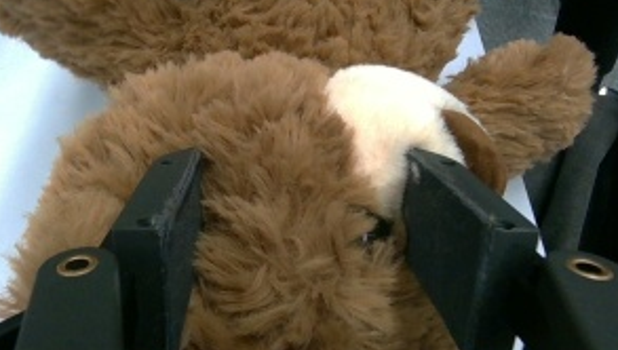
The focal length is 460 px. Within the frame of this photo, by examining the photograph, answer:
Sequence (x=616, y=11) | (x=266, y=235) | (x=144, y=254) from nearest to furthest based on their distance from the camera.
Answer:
(x=144, y=254) < (x=266, y=235) < (x=616, y=11)

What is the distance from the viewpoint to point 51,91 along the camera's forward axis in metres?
0.239

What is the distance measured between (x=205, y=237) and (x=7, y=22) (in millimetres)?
114

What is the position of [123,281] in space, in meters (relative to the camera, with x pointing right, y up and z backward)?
(-0.026, -0.015, -0.062)

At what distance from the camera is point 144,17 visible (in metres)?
0.148

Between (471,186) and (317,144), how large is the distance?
0.095ft

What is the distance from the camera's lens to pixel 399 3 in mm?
154

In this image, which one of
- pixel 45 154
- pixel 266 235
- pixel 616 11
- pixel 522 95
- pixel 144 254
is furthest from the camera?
pixel 616 11

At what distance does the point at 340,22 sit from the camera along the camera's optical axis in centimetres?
14.0

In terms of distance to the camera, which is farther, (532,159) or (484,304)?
(532,159)

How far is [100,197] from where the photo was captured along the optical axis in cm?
8.4

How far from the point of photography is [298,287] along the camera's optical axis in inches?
3.21

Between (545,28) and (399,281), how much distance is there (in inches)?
50.06

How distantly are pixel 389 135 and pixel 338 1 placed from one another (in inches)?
2.70

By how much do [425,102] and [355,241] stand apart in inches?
1.30

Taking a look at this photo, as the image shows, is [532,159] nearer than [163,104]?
No

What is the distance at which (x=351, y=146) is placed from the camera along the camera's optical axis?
3.60 inches

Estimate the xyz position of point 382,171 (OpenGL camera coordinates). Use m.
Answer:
(0.014, 0.001, -0.091)

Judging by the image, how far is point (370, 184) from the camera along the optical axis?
0.090m

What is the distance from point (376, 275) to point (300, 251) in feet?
0.049

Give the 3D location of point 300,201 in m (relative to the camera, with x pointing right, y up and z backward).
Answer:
(-0.002, -0.005, -0.086)

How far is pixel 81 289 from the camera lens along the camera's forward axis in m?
0.055

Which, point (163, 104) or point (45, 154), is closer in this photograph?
point (163, 104)
